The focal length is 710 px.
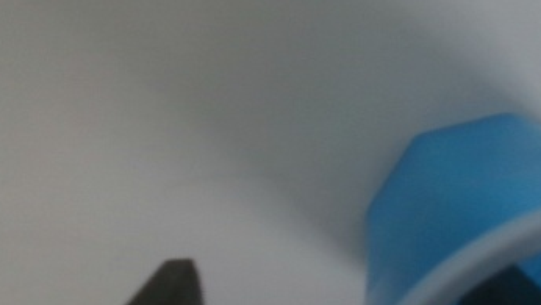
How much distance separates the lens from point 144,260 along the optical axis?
0.477 ft

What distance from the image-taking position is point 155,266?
0.478ft

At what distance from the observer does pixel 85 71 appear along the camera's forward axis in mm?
137

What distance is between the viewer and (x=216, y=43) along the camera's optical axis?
0.136 metres

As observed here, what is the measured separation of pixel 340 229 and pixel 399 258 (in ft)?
0.044

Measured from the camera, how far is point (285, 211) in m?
0.143

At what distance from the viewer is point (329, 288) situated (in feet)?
0.482

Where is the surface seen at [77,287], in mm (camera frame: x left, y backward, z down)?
(39, -147, 27)

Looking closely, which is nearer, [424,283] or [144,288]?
[144,288]

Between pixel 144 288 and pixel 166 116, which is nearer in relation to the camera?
pixel 144 288

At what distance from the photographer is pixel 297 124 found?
13.9cm

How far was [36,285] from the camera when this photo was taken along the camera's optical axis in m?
0.147

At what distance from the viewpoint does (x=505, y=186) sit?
0.450 ft

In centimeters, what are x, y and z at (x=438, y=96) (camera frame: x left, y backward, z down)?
(-3.3, -13.7, -1.1)

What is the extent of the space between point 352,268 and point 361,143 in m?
0.026

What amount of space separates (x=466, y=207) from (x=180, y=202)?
0.056m

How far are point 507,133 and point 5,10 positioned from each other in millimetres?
99

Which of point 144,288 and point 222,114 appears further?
point 222,114

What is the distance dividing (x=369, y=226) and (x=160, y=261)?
43mm

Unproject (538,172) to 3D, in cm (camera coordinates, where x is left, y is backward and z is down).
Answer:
(-5.3, -13.8, 0.4)

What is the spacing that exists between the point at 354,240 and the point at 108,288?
0.051 m
